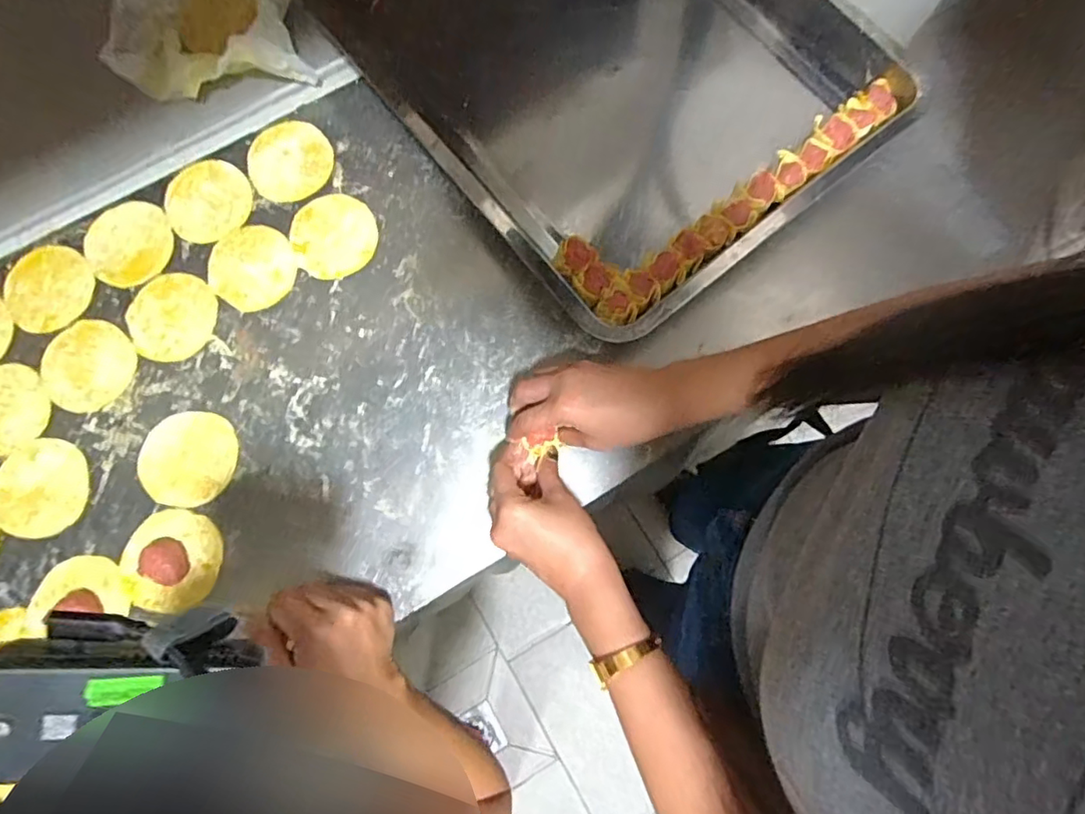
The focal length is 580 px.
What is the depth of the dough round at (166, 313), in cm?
54.1
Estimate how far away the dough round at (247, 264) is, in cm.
55.1
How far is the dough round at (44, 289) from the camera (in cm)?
54.7
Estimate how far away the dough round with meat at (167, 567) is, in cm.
48.5
